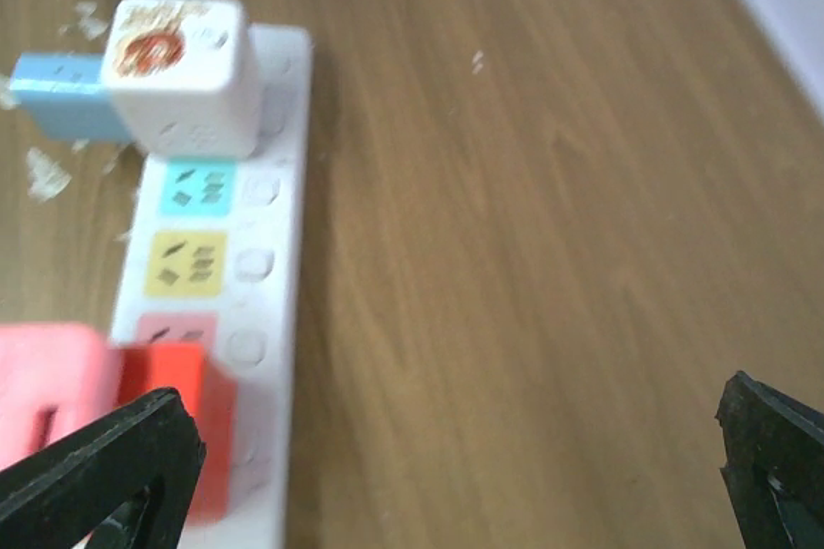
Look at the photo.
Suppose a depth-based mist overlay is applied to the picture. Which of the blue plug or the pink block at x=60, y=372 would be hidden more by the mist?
the blue plug
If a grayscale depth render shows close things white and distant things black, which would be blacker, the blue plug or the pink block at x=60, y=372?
the blue plug
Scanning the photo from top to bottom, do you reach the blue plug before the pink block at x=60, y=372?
yes
